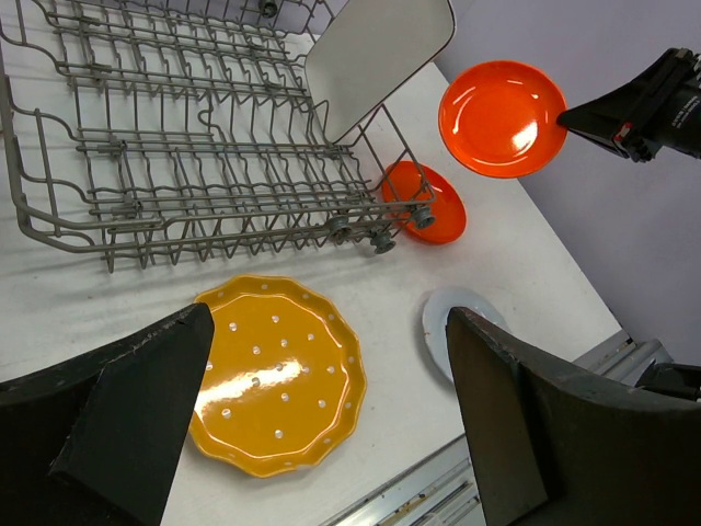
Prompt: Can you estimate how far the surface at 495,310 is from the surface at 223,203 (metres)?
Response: Roughly 0.39 m.

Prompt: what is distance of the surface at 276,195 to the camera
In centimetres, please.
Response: About 54 cm.

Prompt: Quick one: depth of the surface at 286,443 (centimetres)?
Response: That's 39 cm.

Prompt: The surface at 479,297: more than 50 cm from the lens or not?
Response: yes

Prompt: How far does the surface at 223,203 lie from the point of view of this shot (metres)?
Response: The surface at 223,203 sits about 0.50 m away.

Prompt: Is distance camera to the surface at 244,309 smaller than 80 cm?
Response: yes

